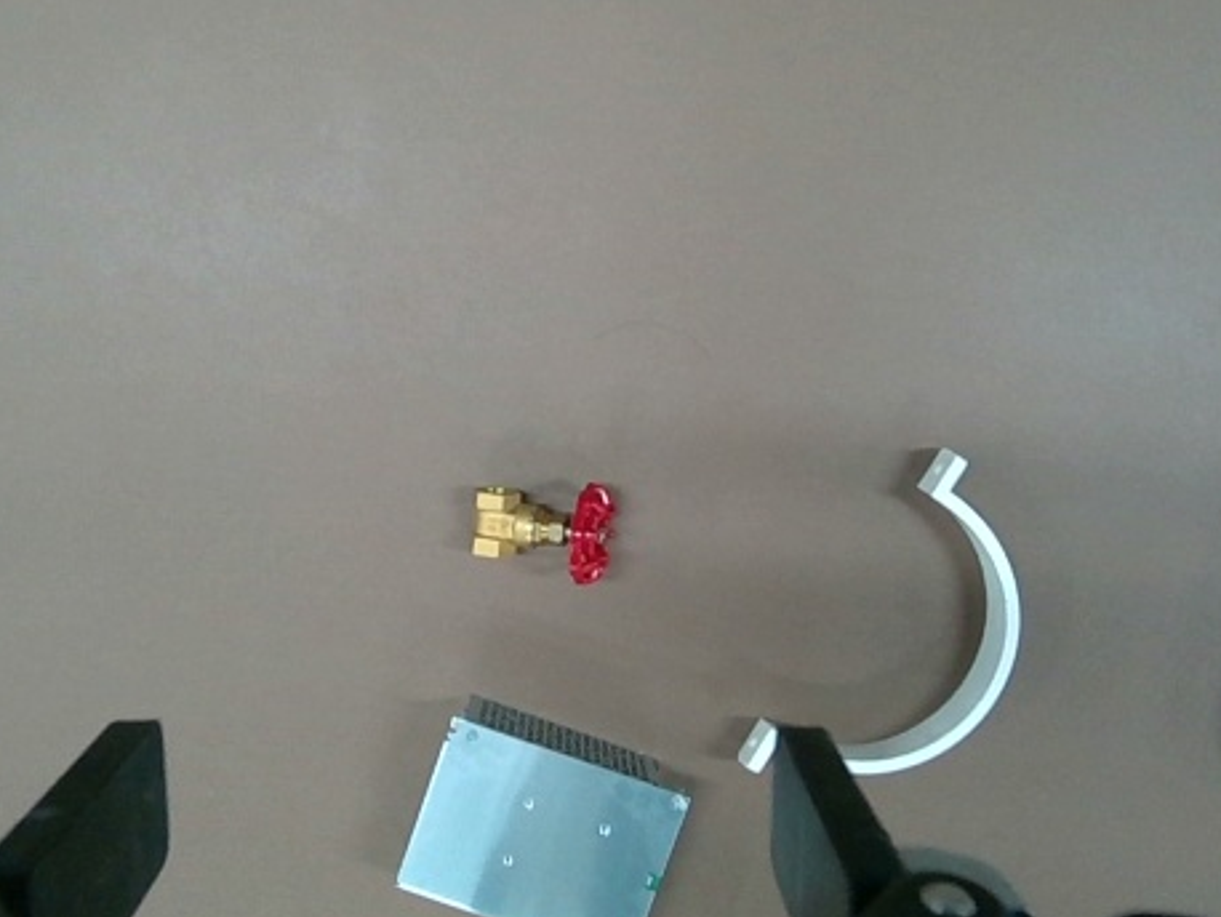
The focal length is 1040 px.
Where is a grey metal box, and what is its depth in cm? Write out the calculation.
Location: (545, 833)
Endpoints: (430, 789), (665, 870)
Size in the image = √((665 − 430)² + (870 − 789)²) = 249 px
Actual size ≈ 12.8 cm
Distance = focal length × actual size ÷ size in the image = 1040 × 12.8 ÷ 249 = 53.5 cm
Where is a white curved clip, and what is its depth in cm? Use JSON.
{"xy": [971, 699], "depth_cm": 54.1}
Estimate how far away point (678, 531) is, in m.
0.560
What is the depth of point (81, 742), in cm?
57.8
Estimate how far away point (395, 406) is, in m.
0.561
